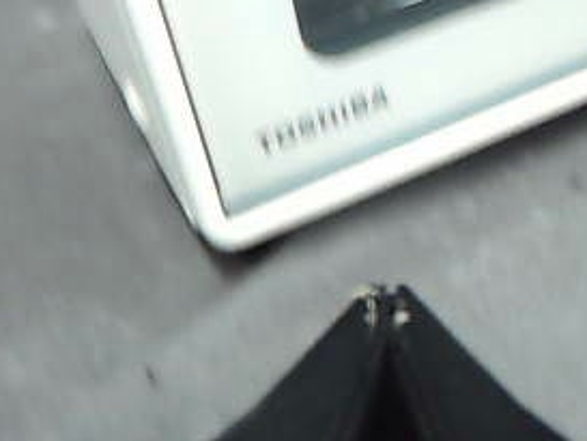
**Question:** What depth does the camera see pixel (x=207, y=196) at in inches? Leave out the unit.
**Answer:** 10.7

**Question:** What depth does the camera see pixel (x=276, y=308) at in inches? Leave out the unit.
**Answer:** 11.8

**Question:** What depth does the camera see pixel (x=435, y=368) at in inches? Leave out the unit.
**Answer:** 4.1

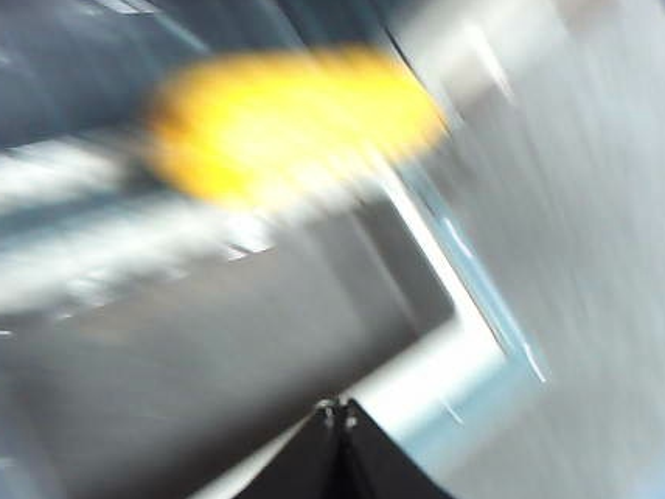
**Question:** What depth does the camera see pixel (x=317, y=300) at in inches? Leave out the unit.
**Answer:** 14.5

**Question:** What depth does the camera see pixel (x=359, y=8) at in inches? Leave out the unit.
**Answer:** 15.1

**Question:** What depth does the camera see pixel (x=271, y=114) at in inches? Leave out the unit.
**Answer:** 11.1

